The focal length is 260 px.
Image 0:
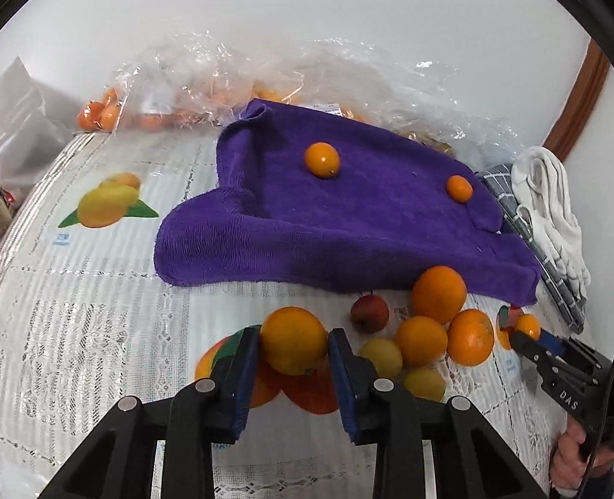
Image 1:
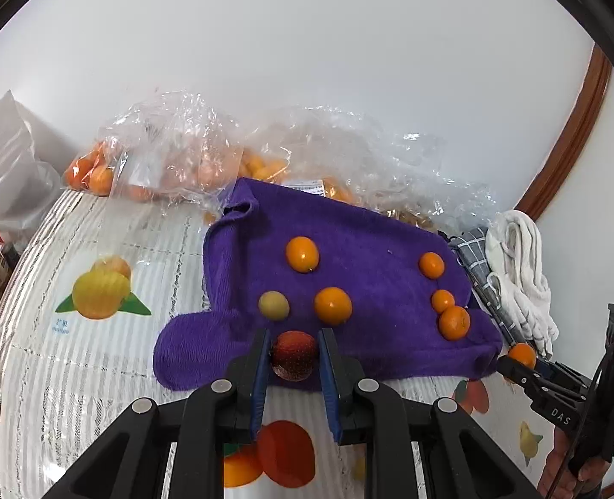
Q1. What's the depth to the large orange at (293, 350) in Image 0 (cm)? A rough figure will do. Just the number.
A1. 11

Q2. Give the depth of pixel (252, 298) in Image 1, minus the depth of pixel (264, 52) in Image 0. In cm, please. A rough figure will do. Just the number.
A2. -7

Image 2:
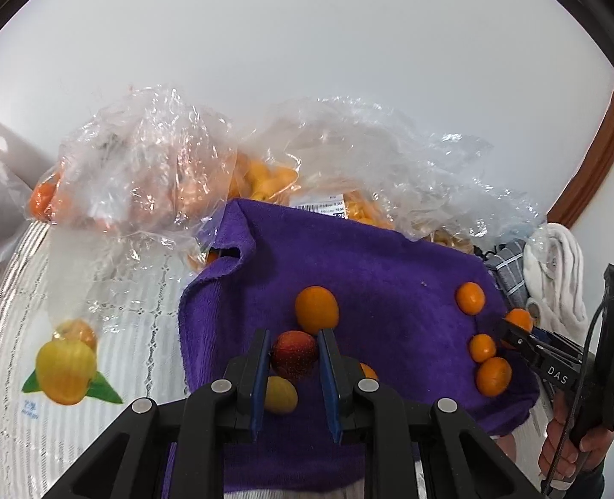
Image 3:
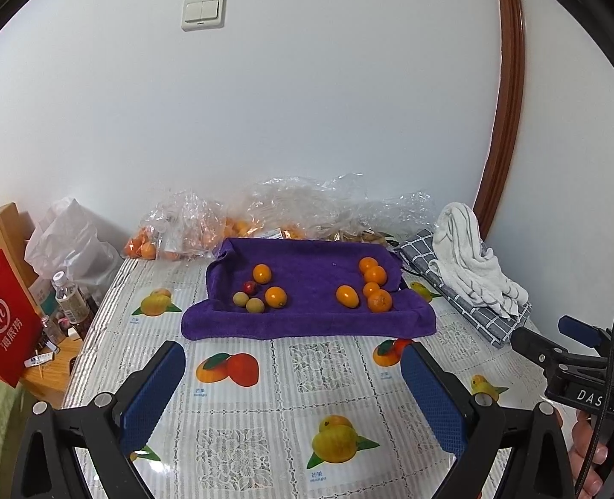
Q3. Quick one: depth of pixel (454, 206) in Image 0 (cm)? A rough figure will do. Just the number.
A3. 30

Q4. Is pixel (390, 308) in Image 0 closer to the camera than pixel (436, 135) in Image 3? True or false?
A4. true

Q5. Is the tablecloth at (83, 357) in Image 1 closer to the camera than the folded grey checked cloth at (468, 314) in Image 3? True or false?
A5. true

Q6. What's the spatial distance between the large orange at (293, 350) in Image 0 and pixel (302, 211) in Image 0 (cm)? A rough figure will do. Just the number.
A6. 12

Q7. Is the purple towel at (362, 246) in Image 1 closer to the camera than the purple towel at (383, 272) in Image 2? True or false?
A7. false

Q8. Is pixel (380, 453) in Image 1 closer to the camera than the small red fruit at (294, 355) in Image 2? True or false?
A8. true

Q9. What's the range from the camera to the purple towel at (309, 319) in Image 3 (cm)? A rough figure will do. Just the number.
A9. 36

